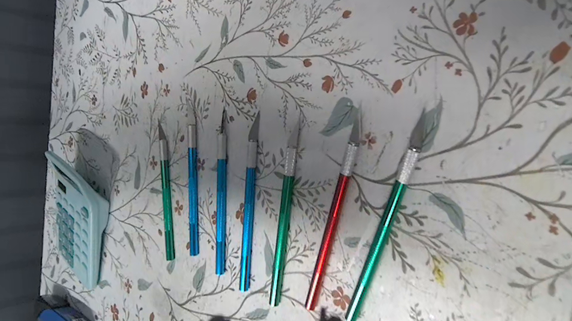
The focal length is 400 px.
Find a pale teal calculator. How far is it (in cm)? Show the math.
Location: (82, 208)
Edge pixels: (77, 172), (91, 288)
Apparent span = sqrt((91 - 77)^2 + (288 - 172)^2) = 117 px
Actual span: about 14.0 cm
Depth = focal length * actual span / apparent span = 400 * 14.0 / 117 = 47.9 cm
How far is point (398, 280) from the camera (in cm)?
24.6
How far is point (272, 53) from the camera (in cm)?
32.4
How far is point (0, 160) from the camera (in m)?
0.64
